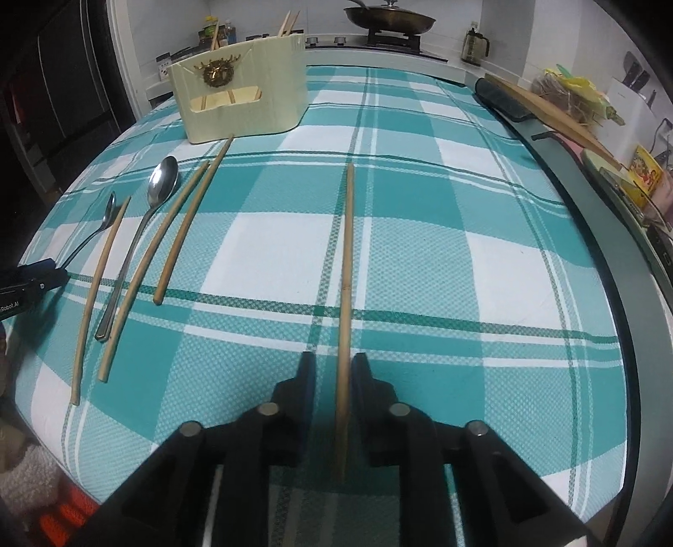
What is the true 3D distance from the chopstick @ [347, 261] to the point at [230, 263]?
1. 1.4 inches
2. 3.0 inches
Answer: 2.
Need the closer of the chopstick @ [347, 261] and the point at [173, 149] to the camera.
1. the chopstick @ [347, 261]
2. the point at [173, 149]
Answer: 1.
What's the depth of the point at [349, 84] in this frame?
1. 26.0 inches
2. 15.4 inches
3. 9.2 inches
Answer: 2.
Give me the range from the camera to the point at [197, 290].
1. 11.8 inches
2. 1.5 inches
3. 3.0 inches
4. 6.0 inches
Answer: 4.
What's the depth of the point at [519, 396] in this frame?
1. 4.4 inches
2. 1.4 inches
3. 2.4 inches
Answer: 1.
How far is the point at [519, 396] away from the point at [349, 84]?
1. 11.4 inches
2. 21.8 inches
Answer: 2.
